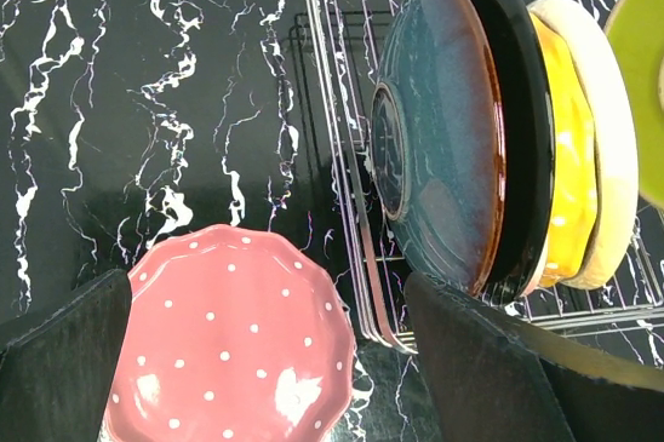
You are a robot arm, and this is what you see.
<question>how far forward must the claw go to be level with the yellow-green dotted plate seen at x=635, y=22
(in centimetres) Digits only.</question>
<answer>19.3</answer>
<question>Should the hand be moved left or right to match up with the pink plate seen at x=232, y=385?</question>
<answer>left</answer>
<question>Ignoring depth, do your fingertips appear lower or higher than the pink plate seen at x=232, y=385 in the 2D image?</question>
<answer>Higher</answer>
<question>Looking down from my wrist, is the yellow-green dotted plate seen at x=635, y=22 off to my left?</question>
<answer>No</answer>
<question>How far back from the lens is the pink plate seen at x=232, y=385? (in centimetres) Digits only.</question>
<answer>36.0</answer>
